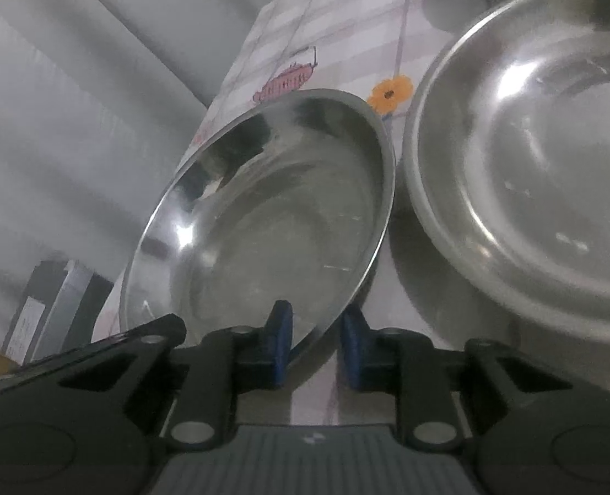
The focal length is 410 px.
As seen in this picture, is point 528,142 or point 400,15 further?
point 400,15

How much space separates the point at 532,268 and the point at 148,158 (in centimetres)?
126.2

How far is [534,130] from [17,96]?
1.239 meters

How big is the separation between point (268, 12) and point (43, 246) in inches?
36.73

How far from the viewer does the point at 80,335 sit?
2.382 feet

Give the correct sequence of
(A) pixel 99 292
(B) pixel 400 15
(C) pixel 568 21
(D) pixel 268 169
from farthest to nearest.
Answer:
(A) pixel 99 292
(B) pixel 400 15
(D) pixel 268 169
(C) pixel 568 21

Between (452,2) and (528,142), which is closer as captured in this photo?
(528,142)

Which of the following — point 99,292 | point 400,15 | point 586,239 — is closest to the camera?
point 586,239

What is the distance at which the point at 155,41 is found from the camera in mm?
1209

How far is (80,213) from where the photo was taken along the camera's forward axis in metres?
1.099

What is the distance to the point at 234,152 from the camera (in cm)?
24.9

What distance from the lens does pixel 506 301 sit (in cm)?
11.3

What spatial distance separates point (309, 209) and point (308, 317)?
0.062 meters

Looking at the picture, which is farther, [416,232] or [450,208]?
[416,232]

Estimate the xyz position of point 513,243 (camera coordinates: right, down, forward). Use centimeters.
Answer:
(8.5, 0.0, 15.3)

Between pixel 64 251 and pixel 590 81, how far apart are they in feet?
4.139

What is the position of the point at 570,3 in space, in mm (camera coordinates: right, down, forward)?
(140, -126, 155)

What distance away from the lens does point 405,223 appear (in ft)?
0.608

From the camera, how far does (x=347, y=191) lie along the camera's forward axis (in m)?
0.199

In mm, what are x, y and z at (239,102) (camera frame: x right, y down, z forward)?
(-67, -148, 399)

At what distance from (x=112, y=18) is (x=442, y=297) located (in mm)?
1319

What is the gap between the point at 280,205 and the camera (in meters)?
0.226

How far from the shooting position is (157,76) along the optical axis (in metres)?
1.213
